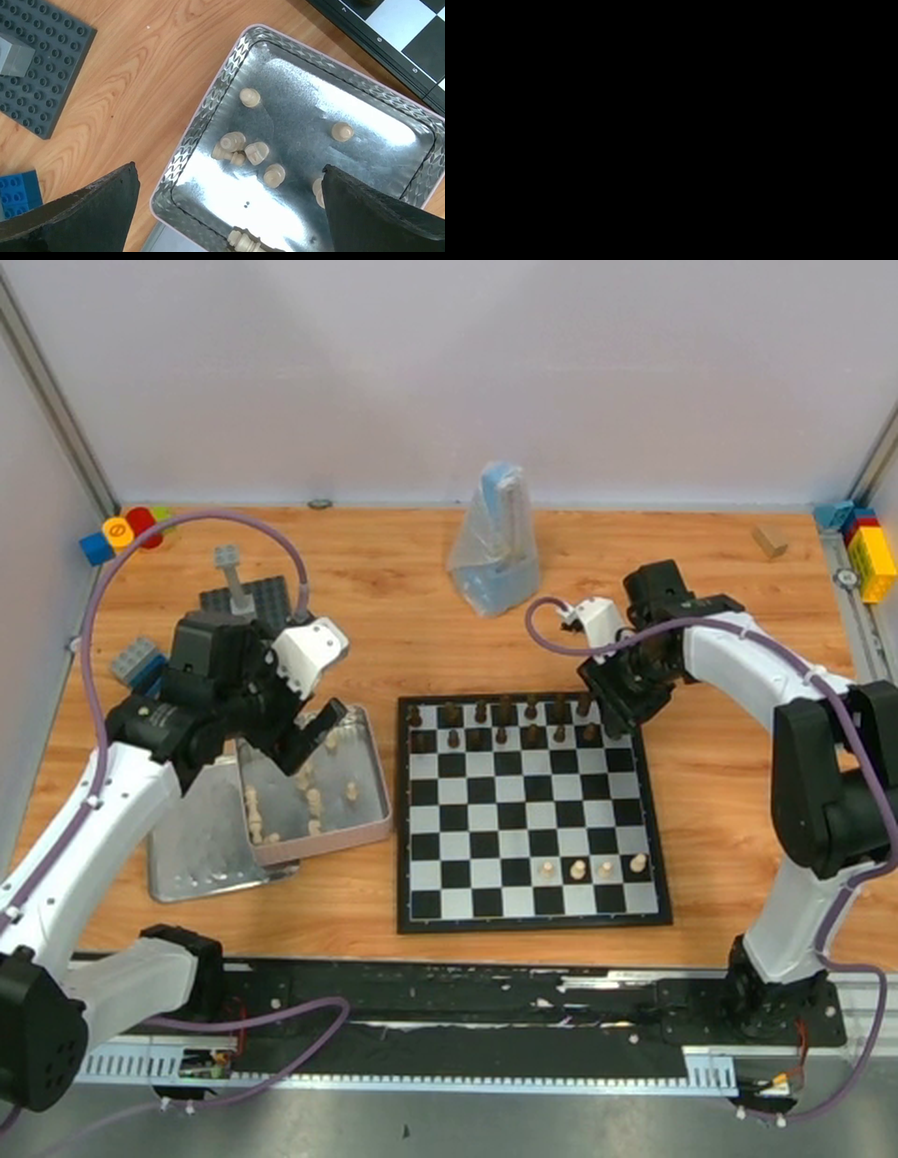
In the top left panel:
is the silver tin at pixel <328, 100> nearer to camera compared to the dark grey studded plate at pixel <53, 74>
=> yes
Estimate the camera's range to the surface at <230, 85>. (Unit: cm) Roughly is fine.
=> 29
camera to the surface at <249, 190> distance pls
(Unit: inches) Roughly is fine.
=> 11
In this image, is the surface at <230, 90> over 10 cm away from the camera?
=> yes
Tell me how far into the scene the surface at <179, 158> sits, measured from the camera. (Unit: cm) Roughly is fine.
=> 27
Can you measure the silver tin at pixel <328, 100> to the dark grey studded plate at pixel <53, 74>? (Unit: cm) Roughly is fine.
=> 27
